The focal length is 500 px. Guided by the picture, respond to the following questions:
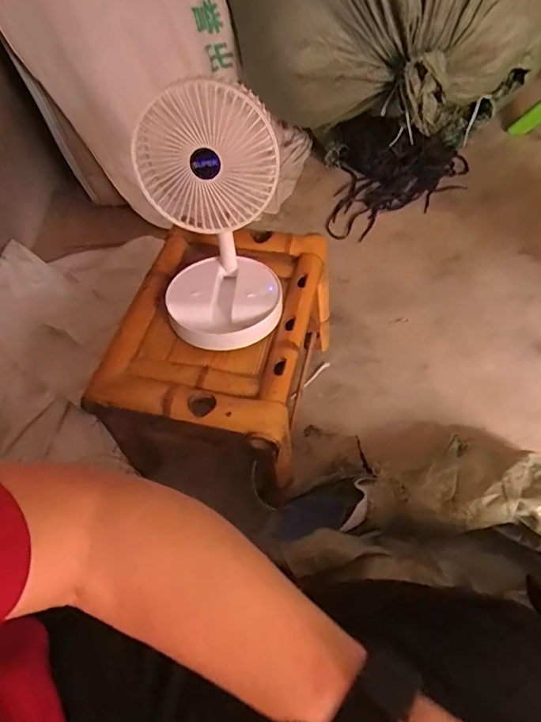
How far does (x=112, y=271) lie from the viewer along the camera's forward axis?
3.766ft

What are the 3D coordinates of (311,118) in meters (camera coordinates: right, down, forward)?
(0.090, -0.538, 1.105)

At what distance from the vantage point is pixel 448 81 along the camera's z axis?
100.4cm

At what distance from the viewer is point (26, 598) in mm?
218

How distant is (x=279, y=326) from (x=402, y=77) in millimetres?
640

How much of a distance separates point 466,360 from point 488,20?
644mm

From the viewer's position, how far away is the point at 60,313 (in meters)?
1.127

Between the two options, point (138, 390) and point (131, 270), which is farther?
point (131, 270)

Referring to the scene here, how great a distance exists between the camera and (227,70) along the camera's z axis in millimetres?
1203

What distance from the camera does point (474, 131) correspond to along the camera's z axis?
4.423ft

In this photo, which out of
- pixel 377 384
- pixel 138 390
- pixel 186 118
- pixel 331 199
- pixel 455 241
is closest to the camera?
pixel 186 118

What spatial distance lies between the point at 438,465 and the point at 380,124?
89.5cm

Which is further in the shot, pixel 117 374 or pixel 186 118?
pixel 117 374

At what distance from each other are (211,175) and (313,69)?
602mm

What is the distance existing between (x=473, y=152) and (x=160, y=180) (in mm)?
1118

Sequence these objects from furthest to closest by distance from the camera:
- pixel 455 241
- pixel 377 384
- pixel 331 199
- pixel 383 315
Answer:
pixel 331 199
pixel 455 241
pixel 383 315
pixel 377 384

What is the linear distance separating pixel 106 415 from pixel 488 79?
100.7cm

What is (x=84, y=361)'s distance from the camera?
98.5 cm

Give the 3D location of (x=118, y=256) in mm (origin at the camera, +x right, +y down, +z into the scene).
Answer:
(-349, -238, 1140)

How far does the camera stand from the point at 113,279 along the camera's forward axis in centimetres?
115.2

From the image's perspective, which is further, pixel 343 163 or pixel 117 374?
pixel 343 163

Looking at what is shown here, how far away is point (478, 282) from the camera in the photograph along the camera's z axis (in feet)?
3.458

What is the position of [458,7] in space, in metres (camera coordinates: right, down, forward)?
(0.349, -0.656, 0.925)
